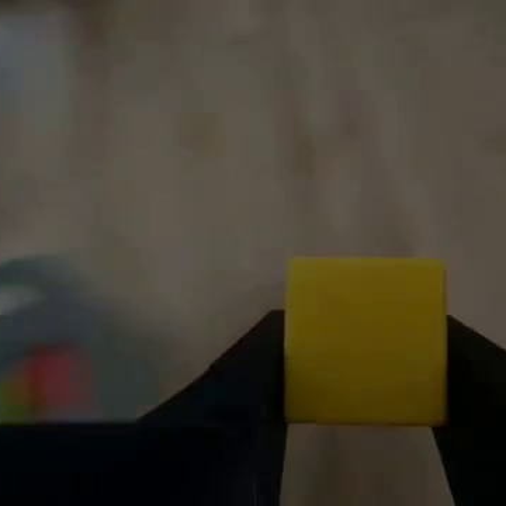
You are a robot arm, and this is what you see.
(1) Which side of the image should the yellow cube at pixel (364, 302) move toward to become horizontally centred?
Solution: Left
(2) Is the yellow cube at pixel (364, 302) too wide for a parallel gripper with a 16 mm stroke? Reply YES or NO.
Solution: YES
